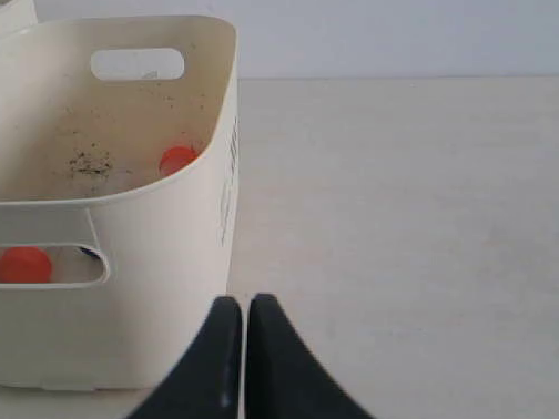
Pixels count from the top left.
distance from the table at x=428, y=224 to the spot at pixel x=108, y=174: 10.9 in
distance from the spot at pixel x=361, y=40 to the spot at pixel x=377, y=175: 8.5 in
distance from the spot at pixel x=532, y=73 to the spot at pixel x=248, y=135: 13.4 in
